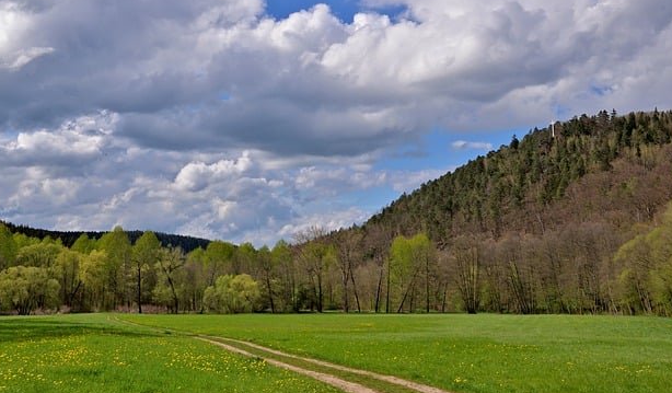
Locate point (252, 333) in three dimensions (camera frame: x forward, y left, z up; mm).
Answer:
(52624, 8379, -13700)

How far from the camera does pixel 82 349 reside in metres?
30.1

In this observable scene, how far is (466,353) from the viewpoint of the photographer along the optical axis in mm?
34374

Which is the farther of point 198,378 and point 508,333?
point 508,333

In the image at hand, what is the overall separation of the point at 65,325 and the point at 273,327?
22799mm

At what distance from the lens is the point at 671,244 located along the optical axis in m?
78.7

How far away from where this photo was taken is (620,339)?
44211mm

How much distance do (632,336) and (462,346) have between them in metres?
20.0

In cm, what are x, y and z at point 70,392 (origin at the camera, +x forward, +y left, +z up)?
(1739, 880, -650)

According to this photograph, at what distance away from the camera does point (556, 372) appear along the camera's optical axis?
25334 mm

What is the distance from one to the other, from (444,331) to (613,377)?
33.7 m

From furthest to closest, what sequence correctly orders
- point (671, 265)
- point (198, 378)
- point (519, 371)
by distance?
point (671, 265)
point (519, 371)
point (198, 378)

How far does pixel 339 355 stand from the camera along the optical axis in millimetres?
32948

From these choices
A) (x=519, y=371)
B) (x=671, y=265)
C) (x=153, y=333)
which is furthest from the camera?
(x=671, y=265)

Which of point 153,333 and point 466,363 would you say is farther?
point 153,333

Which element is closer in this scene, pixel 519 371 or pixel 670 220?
pixel 519 371

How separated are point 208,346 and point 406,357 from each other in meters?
14.0

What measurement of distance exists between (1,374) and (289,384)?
11.3m

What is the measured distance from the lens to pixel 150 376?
2105cm

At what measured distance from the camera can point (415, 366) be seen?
1098 inches

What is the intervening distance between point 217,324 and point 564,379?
5347cm

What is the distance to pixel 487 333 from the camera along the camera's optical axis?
5268cm

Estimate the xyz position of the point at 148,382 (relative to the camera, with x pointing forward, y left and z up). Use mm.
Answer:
(19761, 7064, -7007)
